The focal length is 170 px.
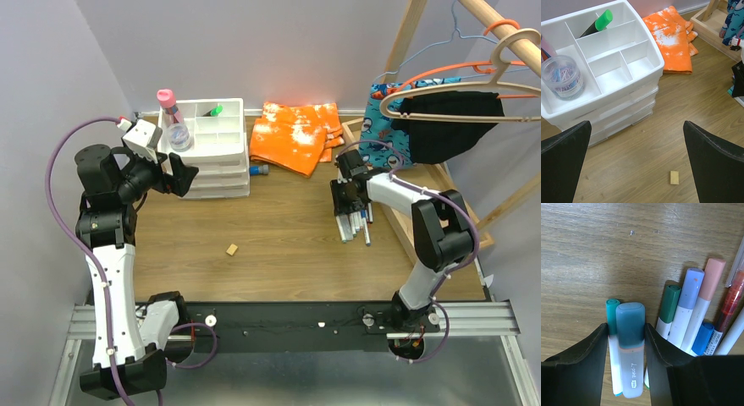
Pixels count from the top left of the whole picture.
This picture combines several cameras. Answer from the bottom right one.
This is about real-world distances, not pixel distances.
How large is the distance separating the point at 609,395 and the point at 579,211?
0.673ft

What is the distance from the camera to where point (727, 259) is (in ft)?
0.418

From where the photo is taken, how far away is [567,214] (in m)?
0.112

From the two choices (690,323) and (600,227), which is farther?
(690,323)

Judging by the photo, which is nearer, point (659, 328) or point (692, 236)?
point (692, 236)

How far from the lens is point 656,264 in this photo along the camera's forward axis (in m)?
0.129

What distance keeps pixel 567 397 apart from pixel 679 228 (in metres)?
0.118

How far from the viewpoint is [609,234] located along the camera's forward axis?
0.389ft

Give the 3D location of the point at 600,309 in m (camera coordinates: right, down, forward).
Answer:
(-0.038, 0.004, 0.148)

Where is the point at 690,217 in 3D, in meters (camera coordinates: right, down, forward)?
(0.032, -0.059, 0.114)

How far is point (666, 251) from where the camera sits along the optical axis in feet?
0.409

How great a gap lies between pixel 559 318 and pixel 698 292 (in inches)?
4.98

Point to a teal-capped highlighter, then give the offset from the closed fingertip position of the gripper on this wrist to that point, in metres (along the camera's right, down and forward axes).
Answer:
(630, 346), offset (0.005, 0.017, -0.003)

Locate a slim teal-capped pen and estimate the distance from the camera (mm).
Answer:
(612, 342), 151 mm

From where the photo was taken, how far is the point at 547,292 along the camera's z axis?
0.140 metres

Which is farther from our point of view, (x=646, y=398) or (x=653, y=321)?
(x=646, y=398)

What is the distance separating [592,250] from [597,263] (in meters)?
0.010

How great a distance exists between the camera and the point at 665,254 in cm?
12.6

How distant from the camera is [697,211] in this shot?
0.112 meters
